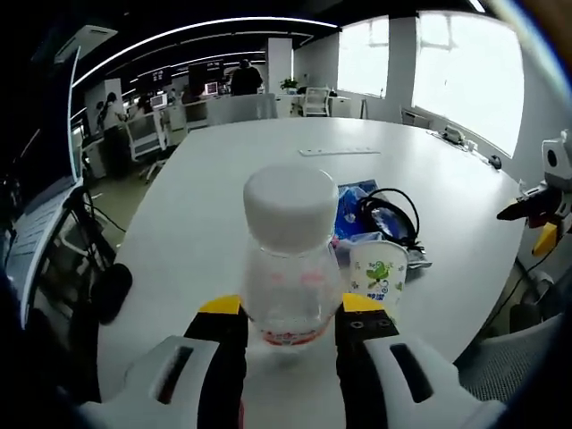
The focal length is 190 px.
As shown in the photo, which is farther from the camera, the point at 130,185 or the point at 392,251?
the point at 130,185

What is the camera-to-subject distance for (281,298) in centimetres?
7.5

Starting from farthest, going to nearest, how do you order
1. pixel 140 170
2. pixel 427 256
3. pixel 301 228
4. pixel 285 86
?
1. pixel 285 86
2. pixel 140 170
3. pixel 427 256
4. pixel 301 228

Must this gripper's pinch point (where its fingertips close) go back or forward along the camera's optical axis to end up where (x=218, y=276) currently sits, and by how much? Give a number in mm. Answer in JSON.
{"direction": "forward", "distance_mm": 95}

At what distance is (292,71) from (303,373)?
628.2 centimetres

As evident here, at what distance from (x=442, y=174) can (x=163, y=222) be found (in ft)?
2.647

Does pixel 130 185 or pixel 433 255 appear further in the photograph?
pixel 130 185

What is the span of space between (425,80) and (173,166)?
317.0cm

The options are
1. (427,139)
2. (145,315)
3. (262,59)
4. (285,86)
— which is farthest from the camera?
(262,59)

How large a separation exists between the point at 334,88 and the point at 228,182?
4819mm

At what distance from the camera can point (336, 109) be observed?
309.3 cm

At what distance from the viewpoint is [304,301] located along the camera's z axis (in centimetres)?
7.6

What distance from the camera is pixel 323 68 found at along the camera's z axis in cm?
402.5

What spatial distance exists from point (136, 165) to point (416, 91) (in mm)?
4820

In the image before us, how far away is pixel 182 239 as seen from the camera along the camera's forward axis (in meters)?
0.267

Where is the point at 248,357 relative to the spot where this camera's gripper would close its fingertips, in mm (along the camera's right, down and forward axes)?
(-41, 92, 18)

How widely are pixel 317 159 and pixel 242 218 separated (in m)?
0.297

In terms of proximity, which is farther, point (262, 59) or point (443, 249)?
point (262, 59)

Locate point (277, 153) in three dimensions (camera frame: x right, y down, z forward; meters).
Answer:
(-0.042, -0.177, 0.539)

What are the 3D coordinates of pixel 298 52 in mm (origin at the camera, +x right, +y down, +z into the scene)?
(231, -5143, 4408)

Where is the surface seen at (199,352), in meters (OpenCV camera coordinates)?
(-0.035, 0.053, 0.051)

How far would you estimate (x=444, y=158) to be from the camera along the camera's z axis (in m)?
0.650

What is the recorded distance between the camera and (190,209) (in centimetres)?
32.7

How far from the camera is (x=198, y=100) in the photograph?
1768 mm

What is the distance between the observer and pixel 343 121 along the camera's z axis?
0.994 meters

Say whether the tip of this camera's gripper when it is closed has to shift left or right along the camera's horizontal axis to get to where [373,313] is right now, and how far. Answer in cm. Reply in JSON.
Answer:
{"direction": "right", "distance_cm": 4.4}

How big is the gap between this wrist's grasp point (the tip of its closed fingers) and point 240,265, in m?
0.128
